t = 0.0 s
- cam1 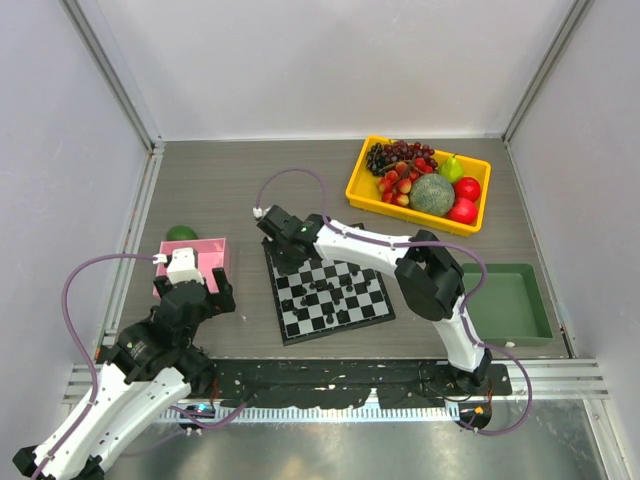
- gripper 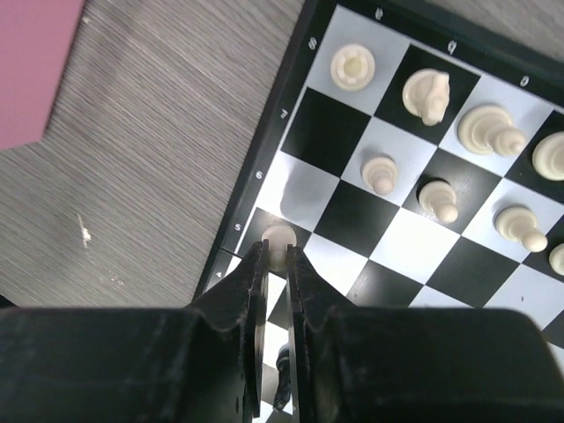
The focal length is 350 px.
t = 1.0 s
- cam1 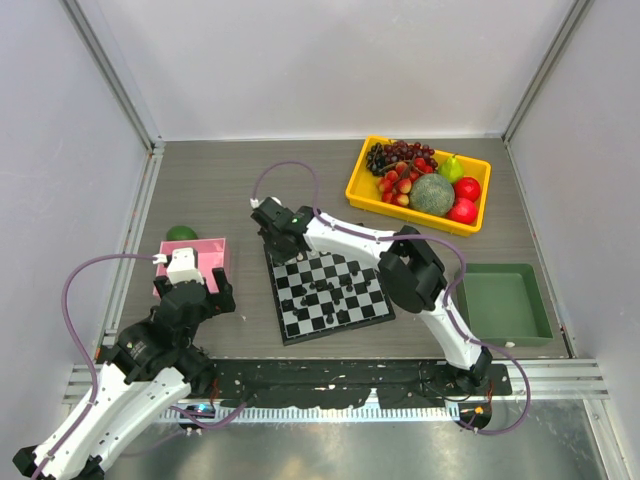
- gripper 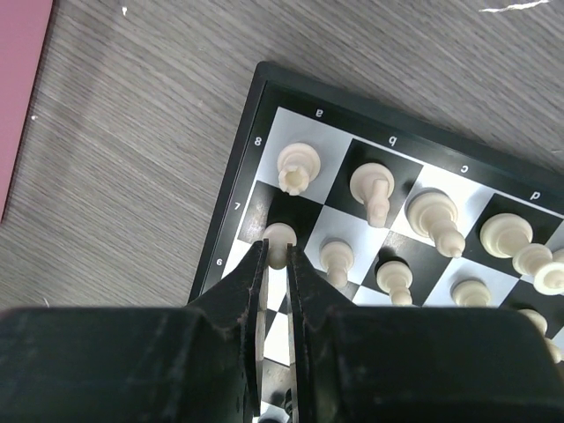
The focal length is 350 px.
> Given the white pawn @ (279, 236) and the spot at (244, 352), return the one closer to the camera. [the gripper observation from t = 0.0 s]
The spot at (244, 352)
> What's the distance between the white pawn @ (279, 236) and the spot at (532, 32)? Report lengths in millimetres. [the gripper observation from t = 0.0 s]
135 mm
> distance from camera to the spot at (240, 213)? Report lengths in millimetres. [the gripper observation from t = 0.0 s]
179 mm
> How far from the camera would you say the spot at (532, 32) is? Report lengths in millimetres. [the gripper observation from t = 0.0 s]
141 mm
